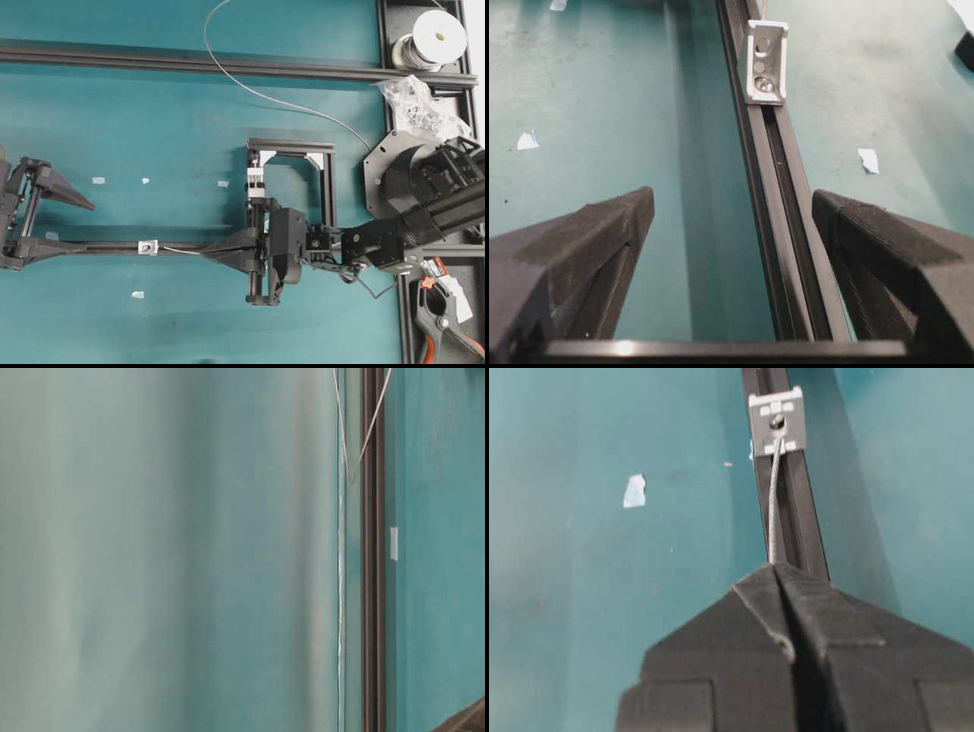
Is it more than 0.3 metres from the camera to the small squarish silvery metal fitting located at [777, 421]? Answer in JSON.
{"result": false}

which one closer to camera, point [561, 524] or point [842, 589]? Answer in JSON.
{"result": "point [842, 589]"}

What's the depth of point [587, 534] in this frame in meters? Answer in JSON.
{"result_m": 0.264}

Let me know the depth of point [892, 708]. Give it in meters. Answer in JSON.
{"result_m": 0.075}

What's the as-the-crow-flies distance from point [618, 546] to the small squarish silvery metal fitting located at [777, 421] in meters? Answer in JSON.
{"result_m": 0.094}

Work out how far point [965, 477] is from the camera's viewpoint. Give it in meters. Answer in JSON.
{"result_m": 0.251}

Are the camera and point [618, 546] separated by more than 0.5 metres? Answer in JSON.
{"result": false}

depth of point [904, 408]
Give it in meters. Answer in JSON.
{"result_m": 0.279}

